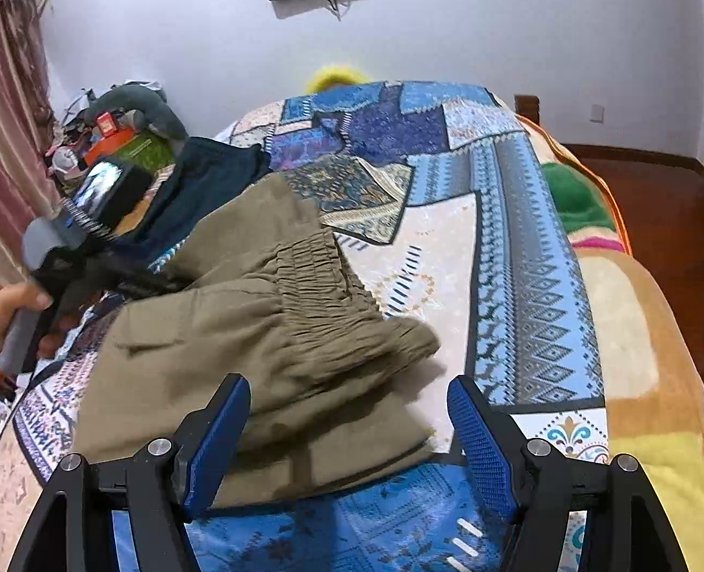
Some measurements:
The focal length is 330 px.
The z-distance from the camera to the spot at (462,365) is 20.4 cm.
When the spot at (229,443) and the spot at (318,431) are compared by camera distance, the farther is the spot at (318,431).
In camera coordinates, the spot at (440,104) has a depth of 53.6 cm.
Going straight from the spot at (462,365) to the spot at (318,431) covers 10.5 cm.
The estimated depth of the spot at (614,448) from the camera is 11.4 cm.
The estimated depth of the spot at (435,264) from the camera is 30.1 cm.
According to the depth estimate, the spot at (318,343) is 14.7 cm from the camera.
